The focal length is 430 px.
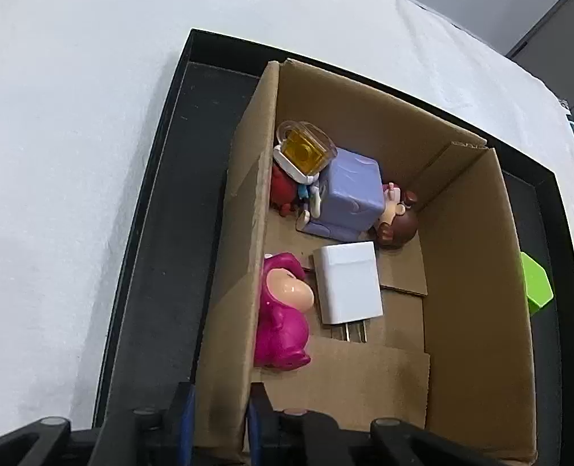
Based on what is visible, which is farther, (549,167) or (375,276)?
(549,167)

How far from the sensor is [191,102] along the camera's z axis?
0.319m

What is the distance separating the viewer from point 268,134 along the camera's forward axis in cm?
17.8

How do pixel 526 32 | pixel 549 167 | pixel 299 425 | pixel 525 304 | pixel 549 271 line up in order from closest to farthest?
pixel 299 425 < pixel 525 304 < pixel 549 271 < pixel 549 167 < pixel 526 32

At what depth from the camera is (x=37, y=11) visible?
321mm

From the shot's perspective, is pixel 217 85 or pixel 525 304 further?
pixel 217 85

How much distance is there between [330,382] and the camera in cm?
23.9

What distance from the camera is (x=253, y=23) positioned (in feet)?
1.306

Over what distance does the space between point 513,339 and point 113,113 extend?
30.2 cm

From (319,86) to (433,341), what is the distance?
18.0cm

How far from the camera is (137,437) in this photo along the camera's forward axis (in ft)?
0.268

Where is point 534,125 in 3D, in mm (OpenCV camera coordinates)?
(359, -163, 524)

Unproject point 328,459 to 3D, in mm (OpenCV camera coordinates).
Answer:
(9, 44, 75)

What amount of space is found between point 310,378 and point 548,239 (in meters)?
0.351

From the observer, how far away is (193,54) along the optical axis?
1.109 feet

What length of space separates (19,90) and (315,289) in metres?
0.272

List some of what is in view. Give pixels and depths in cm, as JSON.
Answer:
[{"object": "black tray", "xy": [148, 265], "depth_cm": 24.7}, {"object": "cardboard box", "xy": [479, 311], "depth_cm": 24.0}, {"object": "white charger", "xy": [346, 285], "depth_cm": 25.3}, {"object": "yellow-topped toy", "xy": [305, 151], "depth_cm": 25.5}, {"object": "purple cube", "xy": [351, 191], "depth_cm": 25.6}]

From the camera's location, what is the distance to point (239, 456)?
0.396 feet
